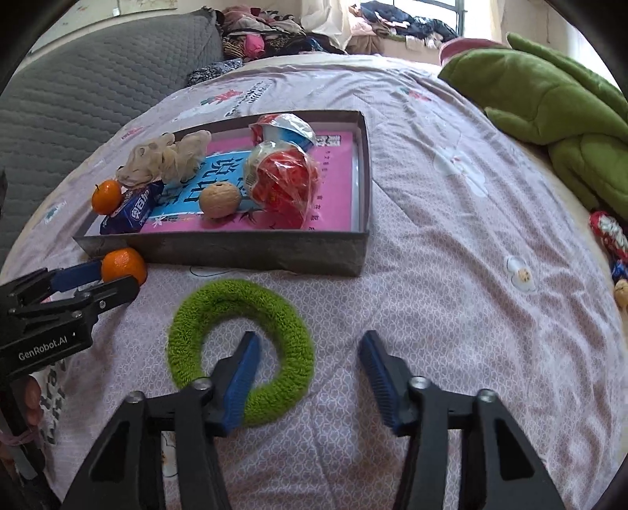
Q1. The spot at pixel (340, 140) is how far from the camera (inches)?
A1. Roughly 9.8 inches from the viewpoint.

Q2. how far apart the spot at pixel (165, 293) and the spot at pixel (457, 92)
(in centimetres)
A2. They're about 64.9 centimetres apart.

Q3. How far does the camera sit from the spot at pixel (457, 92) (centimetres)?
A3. 35.6 centimetres from the camera.

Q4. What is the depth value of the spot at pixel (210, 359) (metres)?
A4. Approximately 0.119 metres.

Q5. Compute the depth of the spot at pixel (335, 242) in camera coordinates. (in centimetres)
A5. Somewhere near 12.9 centimetres.

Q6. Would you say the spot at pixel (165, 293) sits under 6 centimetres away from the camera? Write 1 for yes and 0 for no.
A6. 0

